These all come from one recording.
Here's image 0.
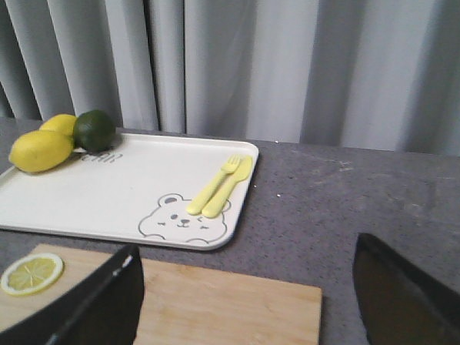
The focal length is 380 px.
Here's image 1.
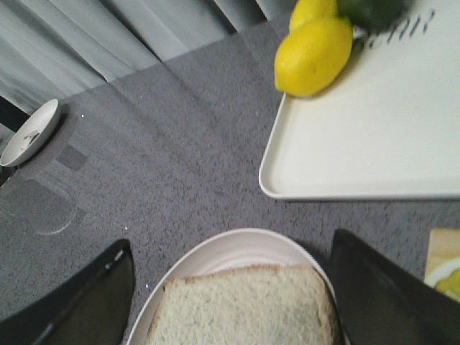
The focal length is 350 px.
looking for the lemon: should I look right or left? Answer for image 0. Left.
